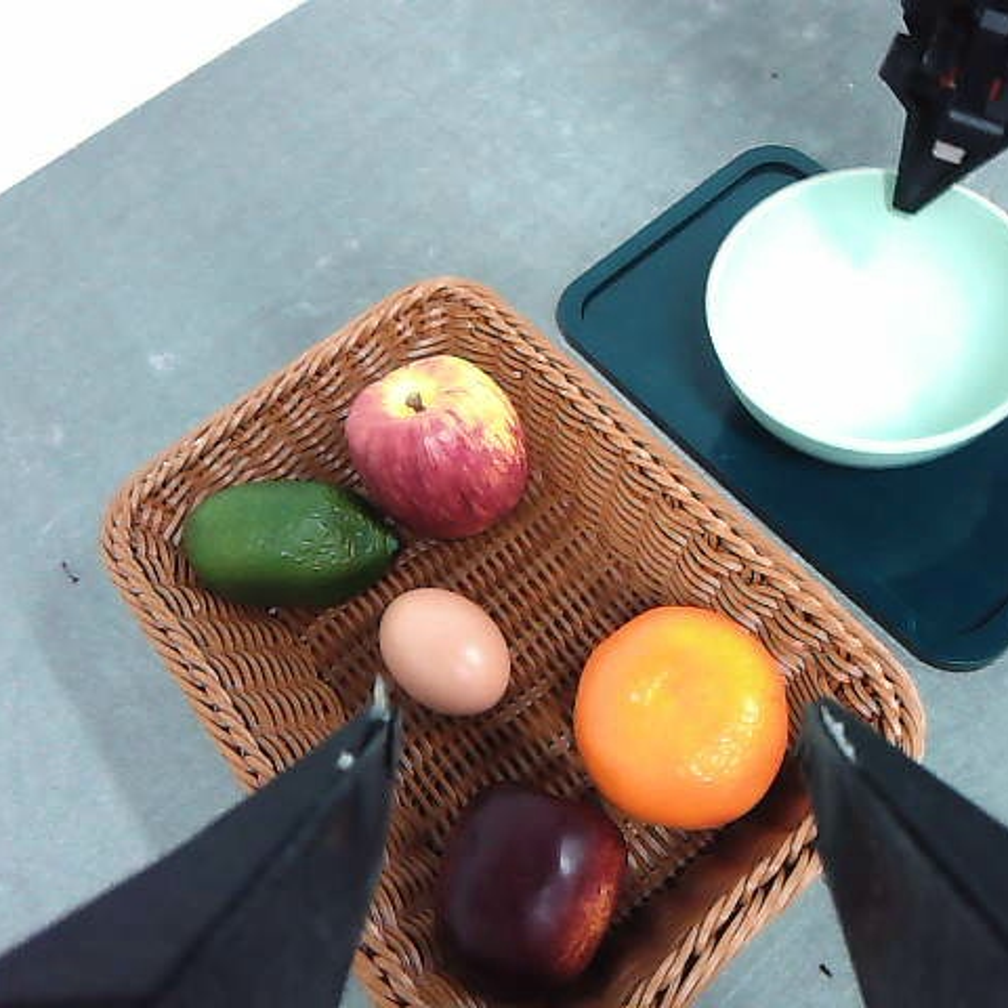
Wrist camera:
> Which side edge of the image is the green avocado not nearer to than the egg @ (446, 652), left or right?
right
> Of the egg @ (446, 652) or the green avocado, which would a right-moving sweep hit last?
the egg
